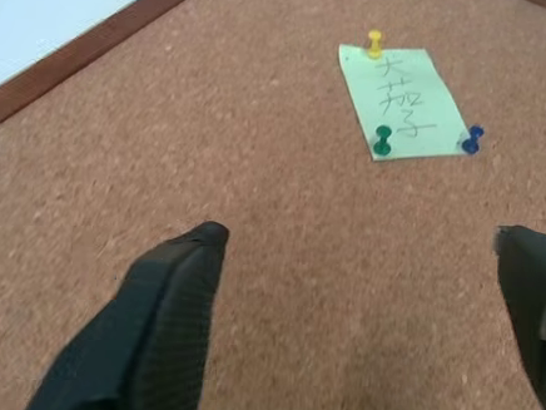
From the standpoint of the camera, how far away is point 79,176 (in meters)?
0.20

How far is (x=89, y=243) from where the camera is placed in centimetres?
18.6

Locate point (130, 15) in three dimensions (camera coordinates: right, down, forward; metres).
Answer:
(-0.075, -0.100, 0.266)

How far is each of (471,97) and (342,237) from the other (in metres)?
0.11

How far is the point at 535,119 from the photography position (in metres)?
0.23

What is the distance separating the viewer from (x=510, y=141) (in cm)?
22.1

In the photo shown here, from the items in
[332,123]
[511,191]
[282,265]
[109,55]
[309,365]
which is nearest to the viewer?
[309,365]

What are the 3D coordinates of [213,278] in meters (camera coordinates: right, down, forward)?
(-0.012, 0.015, 0.102)

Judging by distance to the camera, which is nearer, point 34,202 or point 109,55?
point 34,202

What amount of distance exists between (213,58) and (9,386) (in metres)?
0.17

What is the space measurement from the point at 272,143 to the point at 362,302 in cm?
8.2

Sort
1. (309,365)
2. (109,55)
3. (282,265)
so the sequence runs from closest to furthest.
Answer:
(309,365)
(282,265)
(109,55)

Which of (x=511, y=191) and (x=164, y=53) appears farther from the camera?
(x=164, y=53)

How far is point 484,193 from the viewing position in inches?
7.98

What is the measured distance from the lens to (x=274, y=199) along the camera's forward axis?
199 mm

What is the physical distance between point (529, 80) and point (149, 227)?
0.668ft

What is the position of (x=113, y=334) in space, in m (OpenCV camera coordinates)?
(-0.021, 0.017, 0.068)

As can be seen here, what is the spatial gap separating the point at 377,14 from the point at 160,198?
0.553ft

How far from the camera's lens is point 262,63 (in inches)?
9.78

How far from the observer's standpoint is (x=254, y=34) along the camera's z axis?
0.859 feet

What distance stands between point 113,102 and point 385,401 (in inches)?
6.72

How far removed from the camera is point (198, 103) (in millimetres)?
230

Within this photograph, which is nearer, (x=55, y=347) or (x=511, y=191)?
(x=55, y=347)
